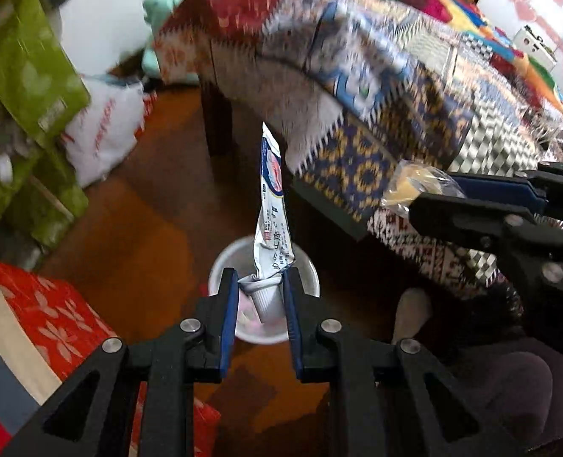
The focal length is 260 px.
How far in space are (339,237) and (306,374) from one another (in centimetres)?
63.3

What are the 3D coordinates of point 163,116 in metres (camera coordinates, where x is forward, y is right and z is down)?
(0.724, -0.379, -0.361)

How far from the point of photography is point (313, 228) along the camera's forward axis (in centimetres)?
68.4

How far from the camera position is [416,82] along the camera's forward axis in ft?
0.850

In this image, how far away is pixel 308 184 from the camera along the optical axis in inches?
12.89

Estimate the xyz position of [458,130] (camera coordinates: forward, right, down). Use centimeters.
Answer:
(26.1, 23.2, -12.0)

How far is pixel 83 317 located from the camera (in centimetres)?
41.7

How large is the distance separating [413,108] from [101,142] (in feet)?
2.358

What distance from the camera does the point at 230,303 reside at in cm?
9.7

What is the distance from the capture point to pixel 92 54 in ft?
1.846

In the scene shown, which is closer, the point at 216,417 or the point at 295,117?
the point at 295,117

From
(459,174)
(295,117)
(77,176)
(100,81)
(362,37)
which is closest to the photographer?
(459,174)

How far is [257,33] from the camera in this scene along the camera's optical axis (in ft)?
0.885

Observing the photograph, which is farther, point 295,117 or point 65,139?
point 65,139

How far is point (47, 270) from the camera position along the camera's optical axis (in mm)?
508

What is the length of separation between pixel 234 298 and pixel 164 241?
575 millimetres

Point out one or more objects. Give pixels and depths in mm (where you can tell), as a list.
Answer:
- white plastic bag [105,128]: 543 mm
- red floral box [49,319]
- small white bin [306,272]
- patchwork quilt [388,78]: 254 mm

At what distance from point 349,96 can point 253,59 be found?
0.149m
